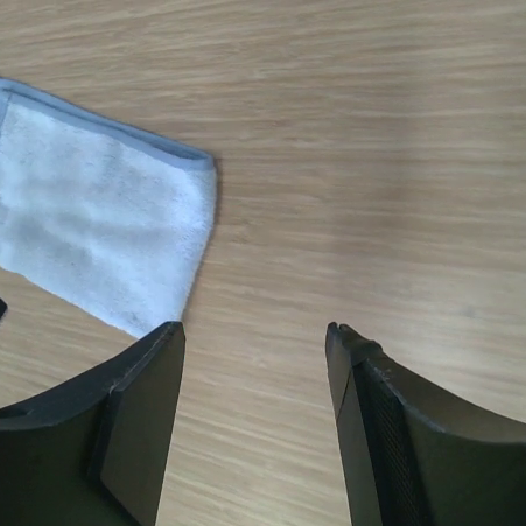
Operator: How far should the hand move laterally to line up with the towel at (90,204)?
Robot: left 13.0 cm
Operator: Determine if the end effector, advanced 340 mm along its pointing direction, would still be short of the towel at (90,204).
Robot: nope
